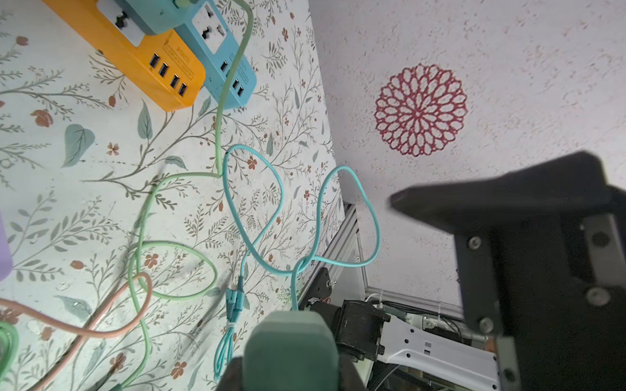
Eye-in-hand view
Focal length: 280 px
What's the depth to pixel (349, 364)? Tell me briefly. Around 8cm.
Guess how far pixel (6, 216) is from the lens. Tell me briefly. I'd say 18cm.
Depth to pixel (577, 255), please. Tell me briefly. About 12cm from the camera.
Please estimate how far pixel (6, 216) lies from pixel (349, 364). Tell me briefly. Just about 24cm.
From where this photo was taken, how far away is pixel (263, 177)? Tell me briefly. The camera is 41cm from pixel (263, 177).
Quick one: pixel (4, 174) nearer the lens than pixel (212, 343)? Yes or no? Yes.
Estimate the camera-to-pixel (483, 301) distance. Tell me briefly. I'd say 14cm.
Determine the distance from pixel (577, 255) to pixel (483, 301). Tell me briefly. Approximately 4cm.
